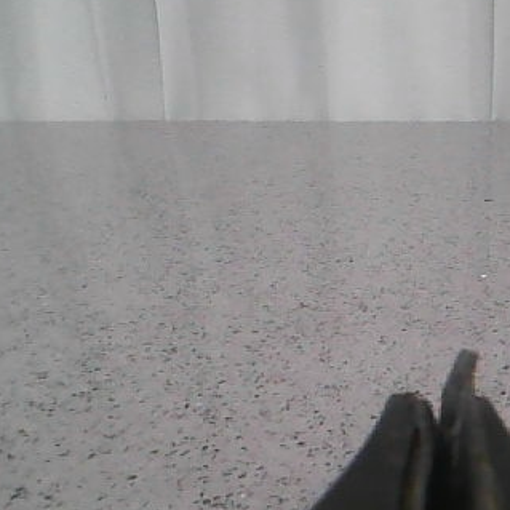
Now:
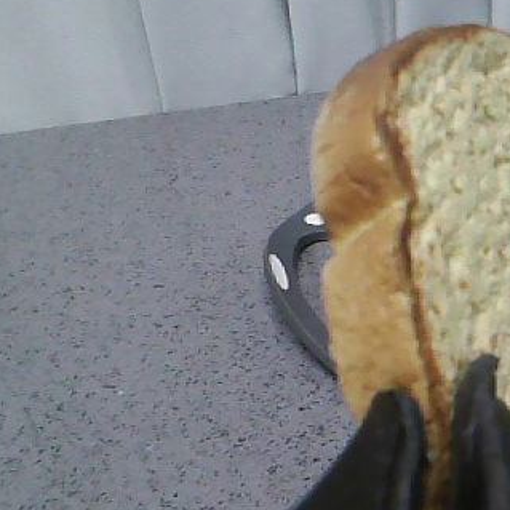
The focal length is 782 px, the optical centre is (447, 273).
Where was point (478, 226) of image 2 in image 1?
out of view
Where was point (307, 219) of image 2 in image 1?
out of view
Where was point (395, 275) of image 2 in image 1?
out of view
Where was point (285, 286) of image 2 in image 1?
out of view
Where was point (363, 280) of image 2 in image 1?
out of view
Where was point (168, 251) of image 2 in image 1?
[496, 185]
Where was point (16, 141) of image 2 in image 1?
[375, 126]
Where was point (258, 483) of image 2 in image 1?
out of view
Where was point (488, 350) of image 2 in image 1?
out of view
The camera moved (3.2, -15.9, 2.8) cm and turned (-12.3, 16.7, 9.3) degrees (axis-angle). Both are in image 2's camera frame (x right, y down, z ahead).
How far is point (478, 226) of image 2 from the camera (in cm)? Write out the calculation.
In image 1: out of view, so can't triangulate
Estimated depth ≈ 13.8 cm
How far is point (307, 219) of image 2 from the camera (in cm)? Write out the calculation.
In image 1: out of view, so can't triangulate
Estimated depth ≈ 51.3 cm
